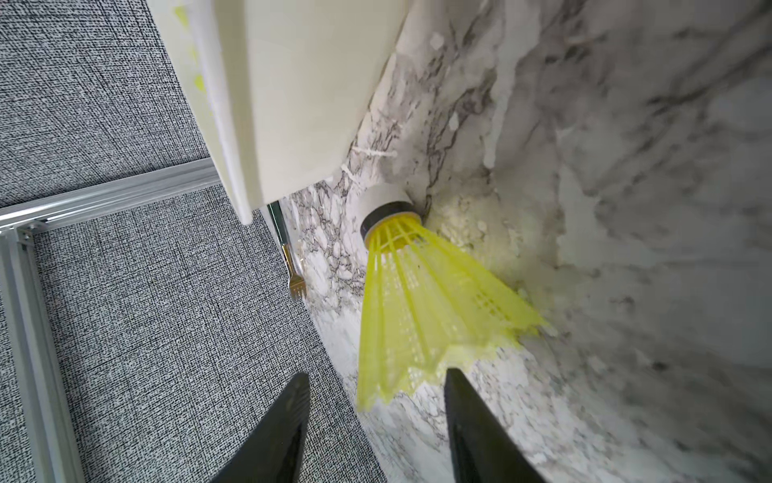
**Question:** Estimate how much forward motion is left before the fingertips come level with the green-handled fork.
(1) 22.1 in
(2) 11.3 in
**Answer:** 2

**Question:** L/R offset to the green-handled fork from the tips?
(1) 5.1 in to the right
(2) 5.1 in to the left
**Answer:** 2

